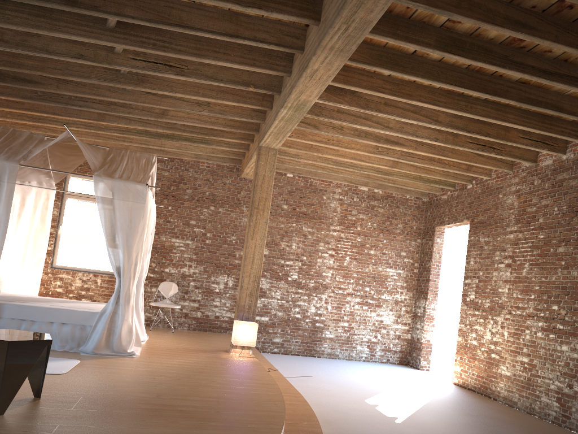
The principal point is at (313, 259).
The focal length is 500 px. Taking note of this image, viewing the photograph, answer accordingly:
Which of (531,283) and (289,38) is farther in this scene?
(531,283)

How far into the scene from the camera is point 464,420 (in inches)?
243

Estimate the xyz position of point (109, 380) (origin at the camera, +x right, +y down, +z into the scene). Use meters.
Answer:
(-1.90, 1.12, 4.65)

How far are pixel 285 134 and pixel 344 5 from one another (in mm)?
3232

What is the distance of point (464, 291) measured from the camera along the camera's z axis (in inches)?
358

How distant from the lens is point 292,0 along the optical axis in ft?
14.0

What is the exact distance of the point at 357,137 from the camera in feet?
24.6

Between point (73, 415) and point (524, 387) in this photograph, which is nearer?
point (73, 415)

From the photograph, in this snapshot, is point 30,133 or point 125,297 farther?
point 30,133

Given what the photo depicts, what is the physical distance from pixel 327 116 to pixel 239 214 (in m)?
3.79

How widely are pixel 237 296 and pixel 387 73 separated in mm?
3790

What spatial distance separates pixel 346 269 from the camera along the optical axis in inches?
416

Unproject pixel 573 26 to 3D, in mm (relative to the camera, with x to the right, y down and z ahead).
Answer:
(2229, -2015, 4295)

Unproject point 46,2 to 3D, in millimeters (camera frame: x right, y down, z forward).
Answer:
(-2325, -2225, 4305)

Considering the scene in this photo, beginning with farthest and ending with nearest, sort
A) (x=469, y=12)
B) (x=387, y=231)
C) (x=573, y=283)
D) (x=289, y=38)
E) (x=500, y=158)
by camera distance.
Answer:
(x=387, y=231) → (x=500, y=158) → (x=573, y=283) → (x=289, y=38) → (x=469, y=12)

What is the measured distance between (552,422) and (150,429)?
548 centimetres

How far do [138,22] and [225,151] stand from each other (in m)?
4.80

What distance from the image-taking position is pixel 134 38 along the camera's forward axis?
5041mm

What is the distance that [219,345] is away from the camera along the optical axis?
26.4 feet

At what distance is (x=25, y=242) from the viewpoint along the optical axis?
7406 mm

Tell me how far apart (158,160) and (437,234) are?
584 centimetres

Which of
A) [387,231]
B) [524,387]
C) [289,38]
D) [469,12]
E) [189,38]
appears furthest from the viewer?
[387,231]

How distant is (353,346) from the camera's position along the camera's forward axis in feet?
34.6
